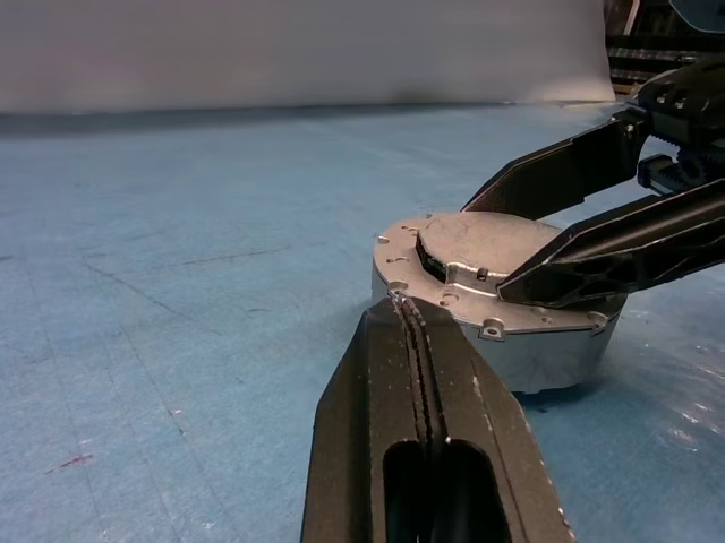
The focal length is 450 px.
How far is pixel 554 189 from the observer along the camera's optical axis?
181mm

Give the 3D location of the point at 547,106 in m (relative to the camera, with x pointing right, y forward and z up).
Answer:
(0.363, 0.866, 0.330)

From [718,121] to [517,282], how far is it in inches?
3.18

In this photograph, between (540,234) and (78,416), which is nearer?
(78,416)

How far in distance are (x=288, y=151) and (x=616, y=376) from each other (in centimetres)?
37.6

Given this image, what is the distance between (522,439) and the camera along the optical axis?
0.061m

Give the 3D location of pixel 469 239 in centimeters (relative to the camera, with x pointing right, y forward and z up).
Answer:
(4.0, 16.8, 1.3)

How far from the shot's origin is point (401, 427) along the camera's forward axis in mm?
61

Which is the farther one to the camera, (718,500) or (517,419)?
(718,500)

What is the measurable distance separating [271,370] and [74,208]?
206 mm

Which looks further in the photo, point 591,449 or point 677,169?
point 677,169

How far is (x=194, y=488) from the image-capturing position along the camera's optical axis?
4.89 inches

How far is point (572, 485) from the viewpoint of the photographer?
5.25 inches

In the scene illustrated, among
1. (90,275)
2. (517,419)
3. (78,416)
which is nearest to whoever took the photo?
(517,419)

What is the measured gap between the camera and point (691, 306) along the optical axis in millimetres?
236

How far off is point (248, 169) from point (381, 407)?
0.366 m

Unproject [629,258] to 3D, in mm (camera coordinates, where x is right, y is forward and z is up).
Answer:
(76, 125, 5)

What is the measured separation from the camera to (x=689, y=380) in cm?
18.1

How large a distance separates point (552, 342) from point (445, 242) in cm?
5.1

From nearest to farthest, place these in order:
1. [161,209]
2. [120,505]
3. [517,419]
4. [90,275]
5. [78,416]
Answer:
[517,419], [120,505], [78,416], [90,275], [161,209]

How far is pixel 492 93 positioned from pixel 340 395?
0.874 meters

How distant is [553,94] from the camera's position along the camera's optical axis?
89.6cm

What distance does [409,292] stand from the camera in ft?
0.492
